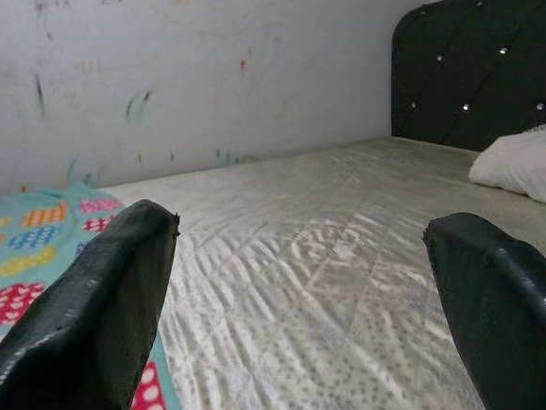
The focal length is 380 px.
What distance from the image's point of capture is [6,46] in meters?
1.218

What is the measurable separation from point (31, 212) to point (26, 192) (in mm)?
258

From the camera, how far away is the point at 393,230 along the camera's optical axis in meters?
0.834

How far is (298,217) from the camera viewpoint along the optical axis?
94.6cm

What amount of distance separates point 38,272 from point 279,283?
508 mm

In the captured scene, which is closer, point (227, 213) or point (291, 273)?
point (291, 273)

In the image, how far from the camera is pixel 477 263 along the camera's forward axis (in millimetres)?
80

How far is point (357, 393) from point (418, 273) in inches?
11.32

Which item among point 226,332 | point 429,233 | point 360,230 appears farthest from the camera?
point 360,230

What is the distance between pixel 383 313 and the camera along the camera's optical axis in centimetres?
56.5

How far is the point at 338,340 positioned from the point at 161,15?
4.243 ft

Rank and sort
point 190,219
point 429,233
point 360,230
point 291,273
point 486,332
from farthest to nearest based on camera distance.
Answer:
point 190,219
point 360,230
point 291,273
point 429,233
point 486,332

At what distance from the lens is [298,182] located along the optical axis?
123.3 cm

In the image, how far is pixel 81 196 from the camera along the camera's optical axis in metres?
1.228

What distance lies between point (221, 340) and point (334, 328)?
0.162 meters

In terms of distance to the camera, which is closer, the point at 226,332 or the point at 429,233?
the point at 429,233

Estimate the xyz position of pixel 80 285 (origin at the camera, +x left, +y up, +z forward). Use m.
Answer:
(0.032, -0.013, 0.063)

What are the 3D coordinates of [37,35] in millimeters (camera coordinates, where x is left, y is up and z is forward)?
(769, 553, 1239)

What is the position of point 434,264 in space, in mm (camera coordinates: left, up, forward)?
(-43, -16, 102)

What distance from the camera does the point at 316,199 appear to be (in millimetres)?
1065

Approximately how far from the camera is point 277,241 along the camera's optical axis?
32.58 inches

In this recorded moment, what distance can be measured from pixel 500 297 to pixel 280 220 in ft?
2.836

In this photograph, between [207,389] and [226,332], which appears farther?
[226,332]
